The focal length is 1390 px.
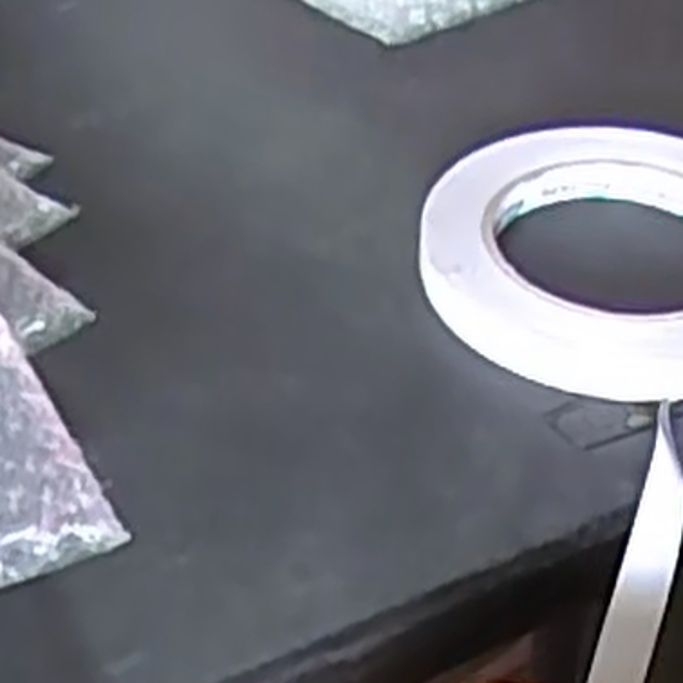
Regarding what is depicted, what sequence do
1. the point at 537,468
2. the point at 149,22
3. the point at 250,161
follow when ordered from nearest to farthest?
1. the point at 537,468
2. the point at 250,161
3. the point at 149,22

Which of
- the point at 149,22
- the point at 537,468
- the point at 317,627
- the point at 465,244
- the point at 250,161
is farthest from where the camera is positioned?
the point at 149,22

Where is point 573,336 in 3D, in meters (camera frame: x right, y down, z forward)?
(0.063, -0.001, 0.372)

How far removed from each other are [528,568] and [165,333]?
12.5cm

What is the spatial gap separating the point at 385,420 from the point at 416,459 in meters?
0.015

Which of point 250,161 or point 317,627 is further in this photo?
point 250,161

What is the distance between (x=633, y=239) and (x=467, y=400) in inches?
4.02

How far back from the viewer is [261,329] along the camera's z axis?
389 mm

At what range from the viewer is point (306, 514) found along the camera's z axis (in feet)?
1.099

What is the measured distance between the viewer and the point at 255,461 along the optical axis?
34.8cm

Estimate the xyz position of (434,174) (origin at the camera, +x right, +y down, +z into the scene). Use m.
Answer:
(0.029, -0.052, 0.431)

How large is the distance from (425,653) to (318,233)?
0.488 ft

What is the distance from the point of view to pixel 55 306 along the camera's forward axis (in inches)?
13.92

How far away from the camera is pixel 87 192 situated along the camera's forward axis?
438mm

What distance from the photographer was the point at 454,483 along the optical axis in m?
0.343

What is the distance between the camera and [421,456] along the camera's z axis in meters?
0.349

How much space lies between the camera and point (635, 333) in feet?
1.210

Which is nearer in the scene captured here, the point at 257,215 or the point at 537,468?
the point at 537,468

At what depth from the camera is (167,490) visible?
0.339 meters

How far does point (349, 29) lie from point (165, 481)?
239 mm

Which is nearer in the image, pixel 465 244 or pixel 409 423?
pixel 409 423

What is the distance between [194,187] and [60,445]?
6.39 inches

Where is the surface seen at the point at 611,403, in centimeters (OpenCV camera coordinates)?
(7.2, 1.7, 36.7)
